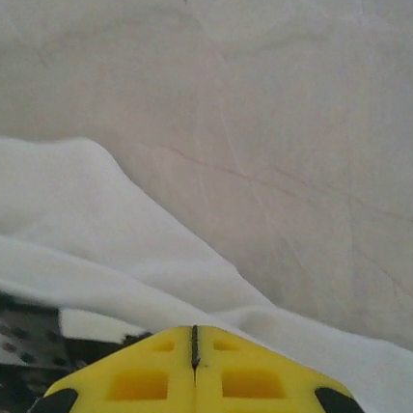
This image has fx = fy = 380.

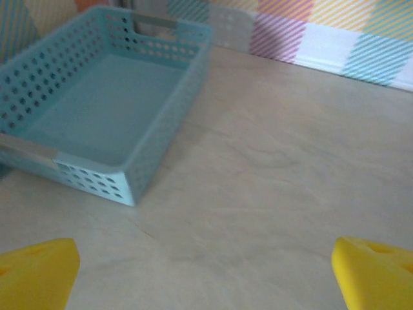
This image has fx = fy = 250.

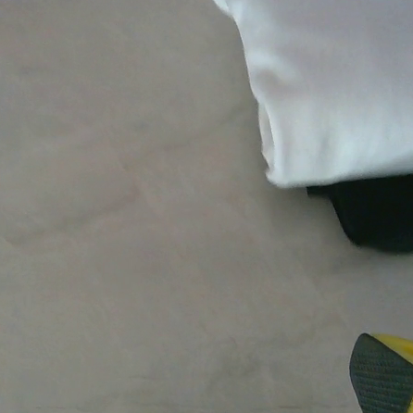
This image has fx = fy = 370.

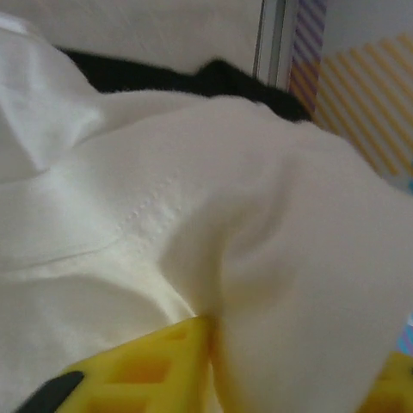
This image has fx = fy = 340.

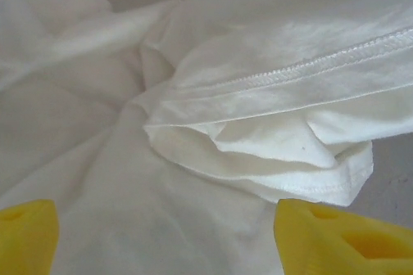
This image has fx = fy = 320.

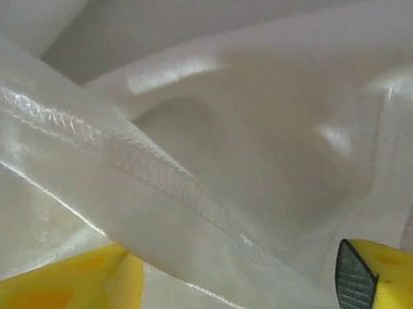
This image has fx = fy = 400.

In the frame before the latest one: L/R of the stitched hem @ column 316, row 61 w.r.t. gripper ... right
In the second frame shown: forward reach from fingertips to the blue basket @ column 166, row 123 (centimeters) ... 19.6
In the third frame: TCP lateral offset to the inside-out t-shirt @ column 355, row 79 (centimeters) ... right 8.1
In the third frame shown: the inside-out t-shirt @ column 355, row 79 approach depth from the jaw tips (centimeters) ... 10.1
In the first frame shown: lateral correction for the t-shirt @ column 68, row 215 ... left
